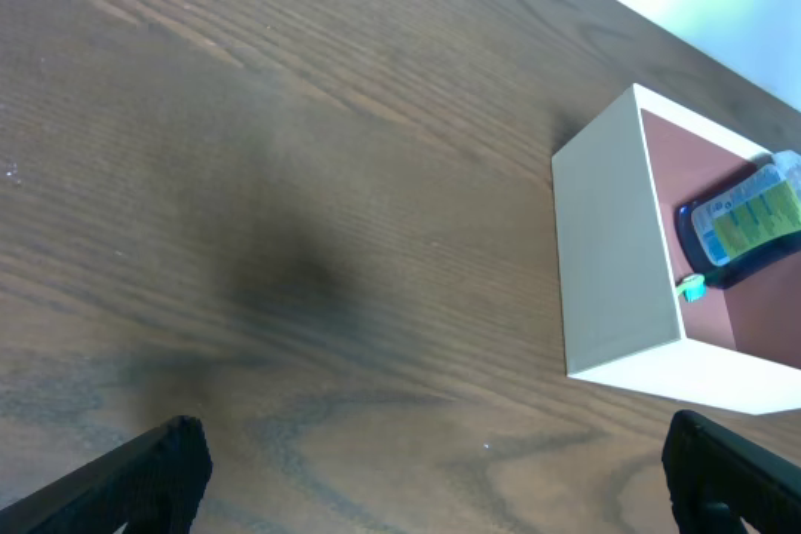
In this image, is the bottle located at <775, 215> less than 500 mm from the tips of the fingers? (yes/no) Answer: Yes.
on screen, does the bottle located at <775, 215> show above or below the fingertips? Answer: Above.
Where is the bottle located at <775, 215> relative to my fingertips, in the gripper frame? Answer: 263 mm right; 51 mm down; 269 mm forward.
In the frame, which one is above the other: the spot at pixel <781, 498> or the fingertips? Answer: The fingertips.
